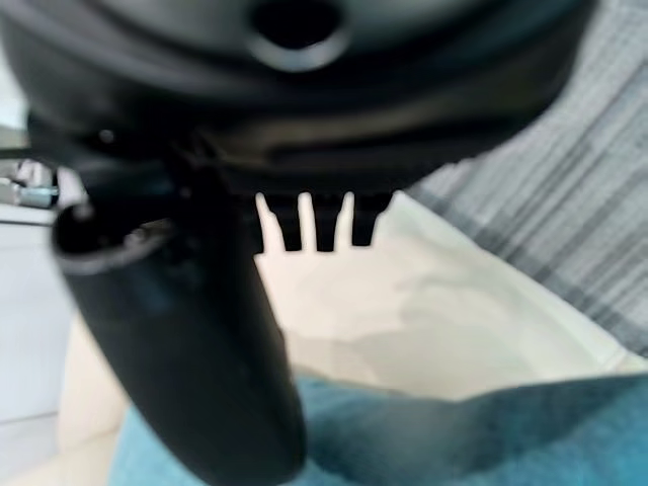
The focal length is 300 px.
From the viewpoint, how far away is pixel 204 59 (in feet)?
0.134

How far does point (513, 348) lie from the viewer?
23.8cm

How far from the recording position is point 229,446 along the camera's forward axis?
7.7cm

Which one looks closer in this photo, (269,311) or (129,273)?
(129,273)

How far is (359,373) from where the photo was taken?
27.1 cm

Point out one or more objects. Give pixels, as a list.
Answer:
- blue cushion (485, 434)

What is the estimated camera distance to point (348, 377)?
276 millimetres

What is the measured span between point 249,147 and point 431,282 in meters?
0.255

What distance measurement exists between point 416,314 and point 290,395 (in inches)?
8.00

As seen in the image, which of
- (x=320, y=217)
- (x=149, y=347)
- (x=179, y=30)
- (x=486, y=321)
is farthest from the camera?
(x=486, y=321)

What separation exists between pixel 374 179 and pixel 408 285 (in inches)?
8.80

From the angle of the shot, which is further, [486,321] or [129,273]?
[486,321]

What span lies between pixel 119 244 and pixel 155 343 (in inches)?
0.86

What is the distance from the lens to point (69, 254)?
57mm

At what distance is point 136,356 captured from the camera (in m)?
0.063

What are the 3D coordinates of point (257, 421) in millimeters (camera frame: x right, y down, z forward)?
(-16, 42, 76)

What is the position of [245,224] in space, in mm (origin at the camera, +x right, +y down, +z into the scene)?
(-20, -7, 78)

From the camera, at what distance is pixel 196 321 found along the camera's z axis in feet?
0.206
